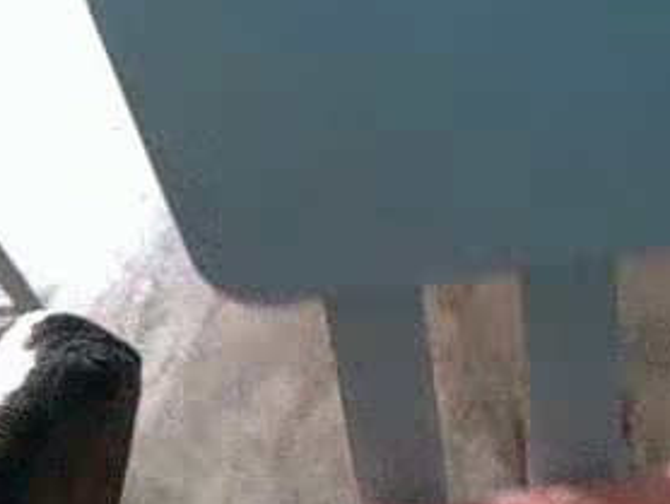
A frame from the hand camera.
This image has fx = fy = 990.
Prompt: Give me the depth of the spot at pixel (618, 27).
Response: It's about 38.4 centimeters away.

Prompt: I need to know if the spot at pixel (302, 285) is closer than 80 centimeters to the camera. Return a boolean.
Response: true

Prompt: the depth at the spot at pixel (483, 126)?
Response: Roughly 40.3 centimeters.

